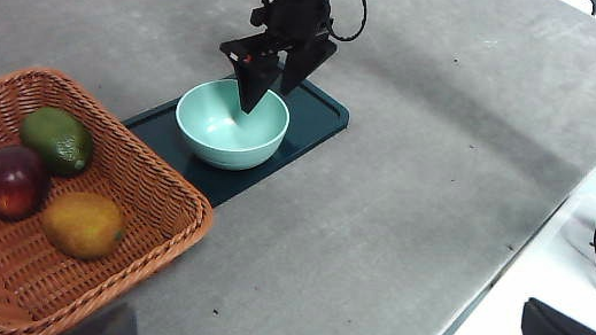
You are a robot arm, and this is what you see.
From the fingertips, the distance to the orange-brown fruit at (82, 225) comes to 38.5 cm.
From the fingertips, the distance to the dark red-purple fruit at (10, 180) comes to 43.9 cm.
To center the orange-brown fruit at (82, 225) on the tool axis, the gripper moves 21.3 cm to the left and 11.3 cm down.
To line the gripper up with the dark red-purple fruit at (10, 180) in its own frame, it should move 28.1 cm to the left and 8.2 cm down.
